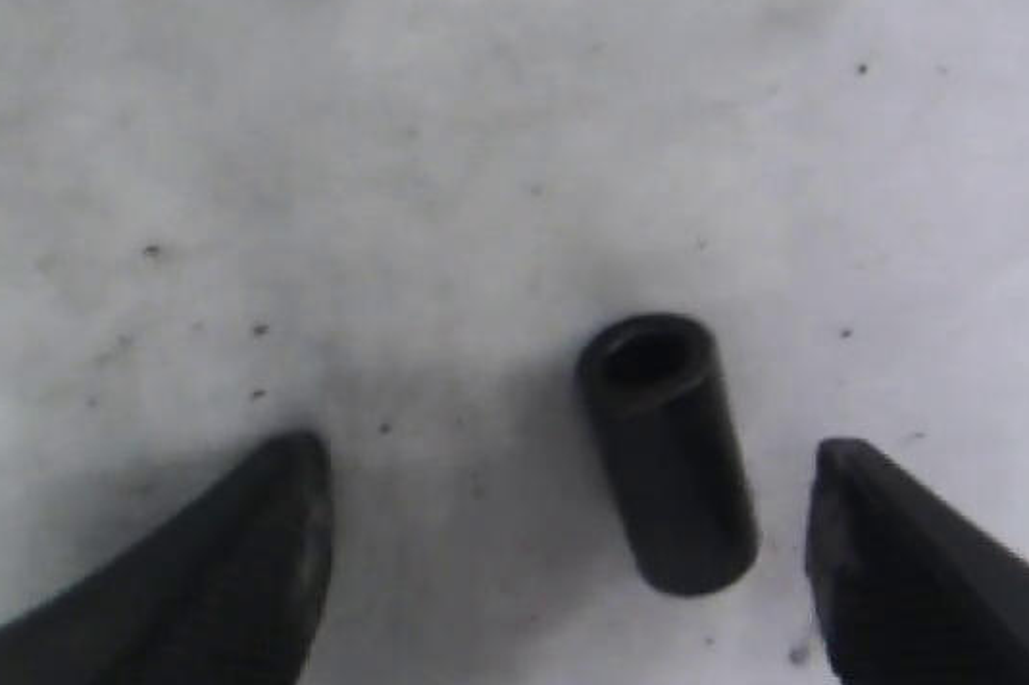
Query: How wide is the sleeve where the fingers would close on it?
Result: 0.019 meters
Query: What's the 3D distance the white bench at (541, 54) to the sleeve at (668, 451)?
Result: It's about 0.053 meters.
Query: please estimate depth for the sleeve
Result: Around 0.120 meters.
